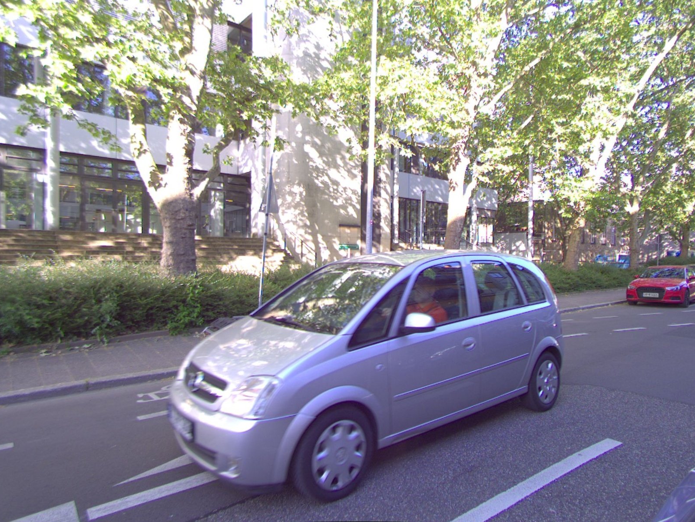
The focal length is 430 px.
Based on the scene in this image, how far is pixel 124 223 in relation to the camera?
22414mm

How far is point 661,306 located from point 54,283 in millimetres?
16615

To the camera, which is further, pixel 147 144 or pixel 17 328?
pixel 147 144

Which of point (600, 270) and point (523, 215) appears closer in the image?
point (600, 270)

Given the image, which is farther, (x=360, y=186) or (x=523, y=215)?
(x=523, y=215)

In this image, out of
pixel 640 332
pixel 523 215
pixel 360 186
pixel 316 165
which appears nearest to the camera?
pixel 640 332

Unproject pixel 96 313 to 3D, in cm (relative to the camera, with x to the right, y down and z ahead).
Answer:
(-407, 83, 713)

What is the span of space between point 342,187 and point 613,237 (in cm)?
5443

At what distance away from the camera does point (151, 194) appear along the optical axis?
342 inches

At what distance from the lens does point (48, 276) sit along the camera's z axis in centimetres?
744

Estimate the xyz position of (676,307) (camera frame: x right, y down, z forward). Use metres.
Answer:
(10.66, 1.45, 13.69)

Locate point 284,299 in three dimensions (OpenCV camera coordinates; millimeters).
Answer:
(-599, 352, 4162)

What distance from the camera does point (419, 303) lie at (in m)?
4.07

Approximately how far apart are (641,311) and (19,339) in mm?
15187

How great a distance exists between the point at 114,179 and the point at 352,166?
1058 cm

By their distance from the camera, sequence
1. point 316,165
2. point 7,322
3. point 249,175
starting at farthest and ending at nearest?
1. point 249,175
2. point 316,165
3. point 7,322

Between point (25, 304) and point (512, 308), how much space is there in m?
6.80

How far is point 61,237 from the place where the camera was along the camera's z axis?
45.7 ft

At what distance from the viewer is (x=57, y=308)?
6934 millimetres

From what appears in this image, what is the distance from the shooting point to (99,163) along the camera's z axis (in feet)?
74.4

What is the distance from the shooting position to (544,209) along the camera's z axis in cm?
4244

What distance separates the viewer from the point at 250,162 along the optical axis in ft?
69.4

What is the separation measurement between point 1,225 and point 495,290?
17.6m
